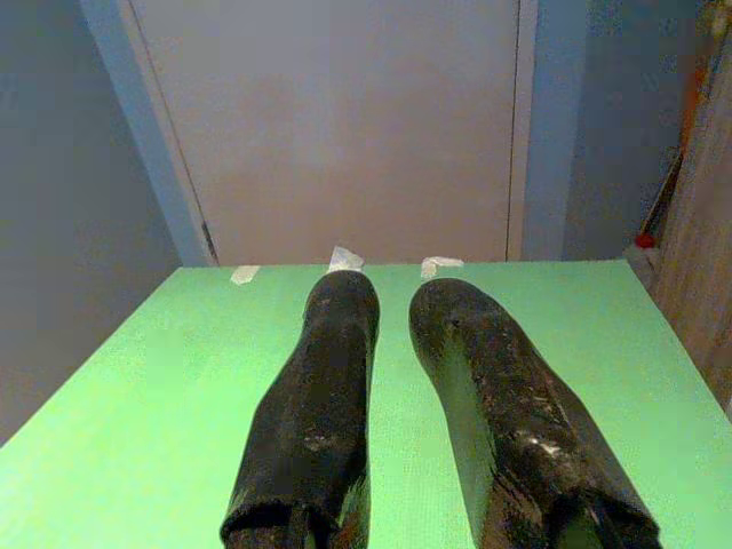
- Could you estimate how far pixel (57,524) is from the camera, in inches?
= 12.5
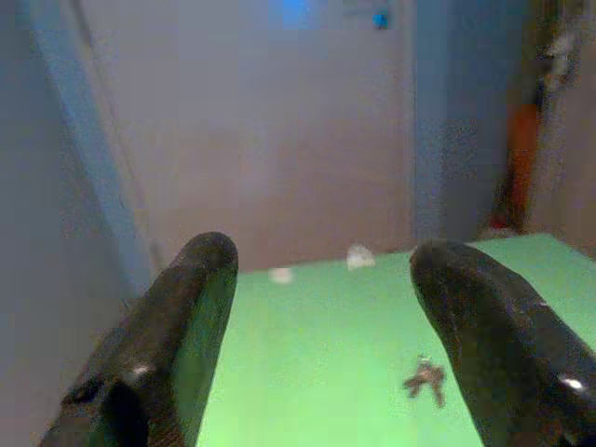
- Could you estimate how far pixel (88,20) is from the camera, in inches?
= 35.7
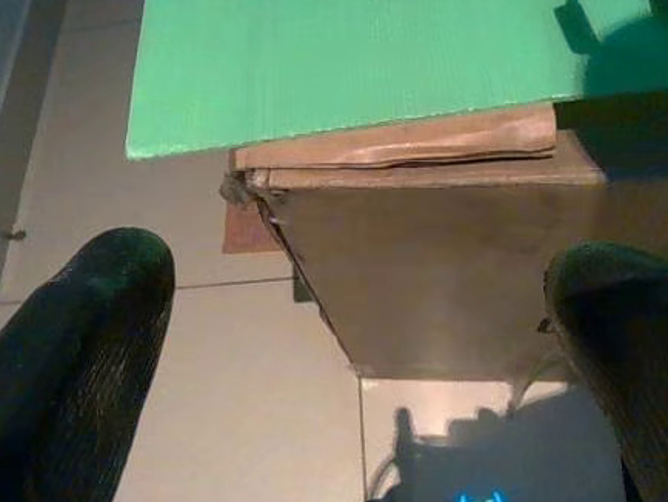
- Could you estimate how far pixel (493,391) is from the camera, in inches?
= 30.6
